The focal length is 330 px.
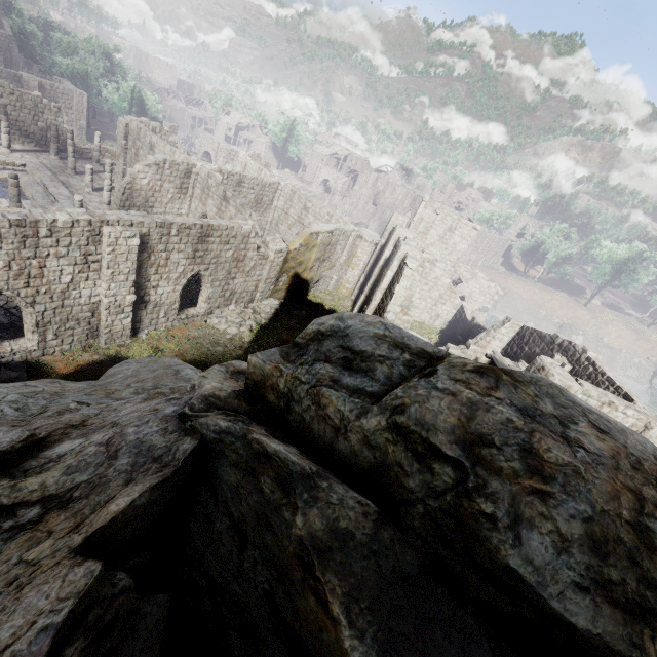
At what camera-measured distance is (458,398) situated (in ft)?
6.56

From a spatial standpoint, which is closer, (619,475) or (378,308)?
(619,475)

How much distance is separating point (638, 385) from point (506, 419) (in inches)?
2619

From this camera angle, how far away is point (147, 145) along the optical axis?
27.8 m

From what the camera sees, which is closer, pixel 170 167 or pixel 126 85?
pixel 170 167

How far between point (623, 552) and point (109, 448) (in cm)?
317

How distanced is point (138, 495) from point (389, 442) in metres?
1.61

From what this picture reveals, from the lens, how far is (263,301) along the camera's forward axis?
79.6 ft

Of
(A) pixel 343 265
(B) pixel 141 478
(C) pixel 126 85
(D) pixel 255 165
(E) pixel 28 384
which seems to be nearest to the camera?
(B) pixel 141 478

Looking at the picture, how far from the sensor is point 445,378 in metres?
2.13

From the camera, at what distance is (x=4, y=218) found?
1080cm

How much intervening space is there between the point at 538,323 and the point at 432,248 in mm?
33684

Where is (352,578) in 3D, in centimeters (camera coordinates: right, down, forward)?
(14, 141, 186)

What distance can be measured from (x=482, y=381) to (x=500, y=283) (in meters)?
67.4

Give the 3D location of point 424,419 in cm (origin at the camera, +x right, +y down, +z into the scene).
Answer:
(57, 54, 196)

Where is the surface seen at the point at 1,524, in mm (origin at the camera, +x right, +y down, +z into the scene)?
(-1918, 1147, 1927)

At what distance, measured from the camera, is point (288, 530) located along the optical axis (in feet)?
6.61

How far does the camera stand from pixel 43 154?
31844mm

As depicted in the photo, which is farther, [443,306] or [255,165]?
[255,165]

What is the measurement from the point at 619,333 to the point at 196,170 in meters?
68.5

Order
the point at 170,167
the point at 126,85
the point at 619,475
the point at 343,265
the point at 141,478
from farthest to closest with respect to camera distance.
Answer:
the point at 126,85
the point at 343,265
the point at 170,167
the point at 141,478
the point at 619,475

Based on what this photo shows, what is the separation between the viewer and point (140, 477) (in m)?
2.25

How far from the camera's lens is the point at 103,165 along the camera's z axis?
35719 millimetres
